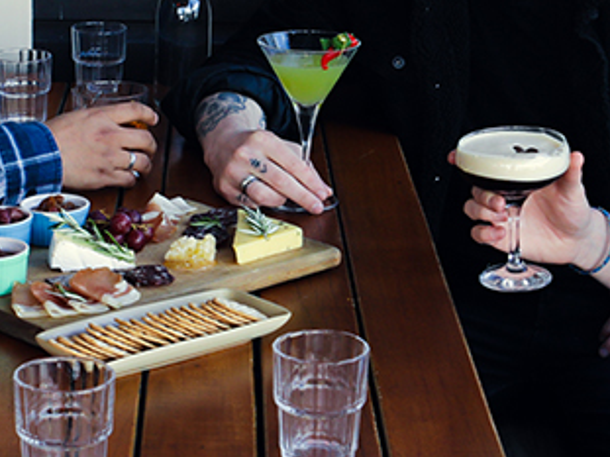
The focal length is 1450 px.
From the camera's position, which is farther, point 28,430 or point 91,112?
point 91,112

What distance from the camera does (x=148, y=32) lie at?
3.04 meters

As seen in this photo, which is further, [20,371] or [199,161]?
[199,161]

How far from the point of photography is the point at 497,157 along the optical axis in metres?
1.90

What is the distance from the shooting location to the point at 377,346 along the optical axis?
1.68 m

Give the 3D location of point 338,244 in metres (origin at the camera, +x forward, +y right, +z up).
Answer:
(2.01, 0.04, -0.02)

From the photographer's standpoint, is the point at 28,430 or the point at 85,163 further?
the point at 85,163

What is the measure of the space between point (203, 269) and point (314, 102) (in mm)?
568

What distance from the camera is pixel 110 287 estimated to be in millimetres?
1709

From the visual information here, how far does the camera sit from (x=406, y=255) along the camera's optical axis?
1989 mm

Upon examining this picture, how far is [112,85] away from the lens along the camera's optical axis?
8.22 ft

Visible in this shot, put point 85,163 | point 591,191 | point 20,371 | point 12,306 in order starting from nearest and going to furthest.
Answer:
point 20,371 < point 12,306 < point 85,163 < point 591,191

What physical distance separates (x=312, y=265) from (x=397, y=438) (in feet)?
1.55

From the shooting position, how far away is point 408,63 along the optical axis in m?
2.68

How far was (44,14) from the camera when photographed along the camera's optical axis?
3.00m

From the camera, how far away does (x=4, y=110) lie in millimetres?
2493

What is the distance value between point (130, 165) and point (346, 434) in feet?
2.91

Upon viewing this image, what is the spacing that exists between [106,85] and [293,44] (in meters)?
0.36

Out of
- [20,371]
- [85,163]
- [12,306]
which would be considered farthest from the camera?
[85,163]

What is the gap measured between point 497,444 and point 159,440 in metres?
0.33

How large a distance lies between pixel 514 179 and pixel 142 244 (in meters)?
0.49

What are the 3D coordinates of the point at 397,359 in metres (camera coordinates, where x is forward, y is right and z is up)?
(1.64, 0.10, -0.15)

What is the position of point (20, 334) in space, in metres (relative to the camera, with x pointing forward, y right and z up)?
(1.64, -0.32, -0.12)
